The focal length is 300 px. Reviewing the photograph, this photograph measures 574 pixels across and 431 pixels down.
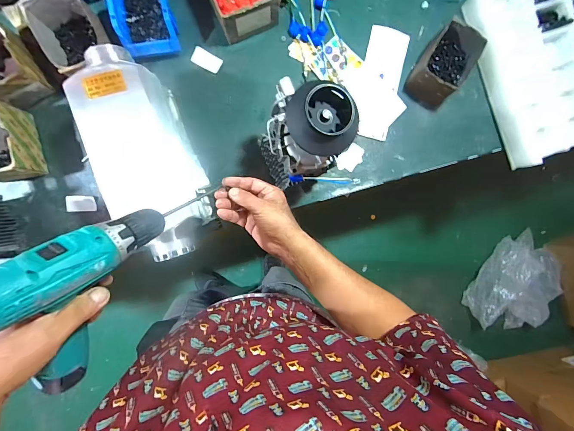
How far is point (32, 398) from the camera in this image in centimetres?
126.5

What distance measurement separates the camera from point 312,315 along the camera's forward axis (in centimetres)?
48.5

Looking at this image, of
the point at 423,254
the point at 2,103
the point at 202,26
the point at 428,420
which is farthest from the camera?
the point at 423,254

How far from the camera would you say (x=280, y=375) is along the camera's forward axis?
0.818 feet

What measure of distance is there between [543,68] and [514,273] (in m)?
1.103

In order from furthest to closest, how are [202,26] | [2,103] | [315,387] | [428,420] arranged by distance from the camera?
1. [202,26]
2. [2,103]
3. [315,387]
4. [428,420]

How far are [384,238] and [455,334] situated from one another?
0.679 metres

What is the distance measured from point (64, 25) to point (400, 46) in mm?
760

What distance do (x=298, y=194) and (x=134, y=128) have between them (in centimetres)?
35.9

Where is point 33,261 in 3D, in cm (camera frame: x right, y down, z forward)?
(-22.2, 4.2, 27.7)

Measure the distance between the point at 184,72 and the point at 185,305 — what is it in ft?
1.861

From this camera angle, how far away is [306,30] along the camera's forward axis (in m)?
0.729

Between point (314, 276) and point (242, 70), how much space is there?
1.777 feet

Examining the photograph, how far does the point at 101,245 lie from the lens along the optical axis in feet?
1.037

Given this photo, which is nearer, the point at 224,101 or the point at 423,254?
the point at 224,101

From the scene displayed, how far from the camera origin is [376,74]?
29.23 inches

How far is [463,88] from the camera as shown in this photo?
745 mm

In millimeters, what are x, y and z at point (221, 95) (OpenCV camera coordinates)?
(-151, -280, 739)

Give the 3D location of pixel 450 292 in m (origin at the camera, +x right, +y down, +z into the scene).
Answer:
(0.883, 0.415, 1.540)

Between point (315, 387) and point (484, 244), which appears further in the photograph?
point (484, 244)

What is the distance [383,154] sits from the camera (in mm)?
755

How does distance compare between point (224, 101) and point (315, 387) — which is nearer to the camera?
point (315, 387)

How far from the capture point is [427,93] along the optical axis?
2.368ft
